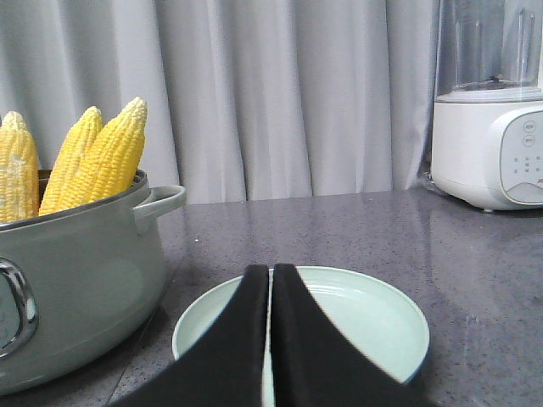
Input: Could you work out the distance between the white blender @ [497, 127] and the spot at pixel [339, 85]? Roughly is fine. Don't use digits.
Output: Twenty-nine centimetres.
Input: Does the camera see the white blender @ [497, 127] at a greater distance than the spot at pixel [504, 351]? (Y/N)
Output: Y.
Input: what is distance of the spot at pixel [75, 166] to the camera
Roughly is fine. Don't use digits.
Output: Forty-three centimetres.
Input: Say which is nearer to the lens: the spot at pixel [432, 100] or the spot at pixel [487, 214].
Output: The spot at pixel [487, 214].
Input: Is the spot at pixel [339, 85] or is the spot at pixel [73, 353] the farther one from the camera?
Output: The spot at pixel [339, 85].
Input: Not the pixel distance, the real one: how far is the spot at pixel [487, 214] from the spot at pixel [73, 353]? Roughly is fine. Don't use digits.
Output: Fifty-nine centimetres.
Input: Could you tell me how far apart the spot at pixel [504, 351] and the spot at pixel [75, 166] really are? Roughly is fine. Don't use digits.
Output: Forty-two centimetres.
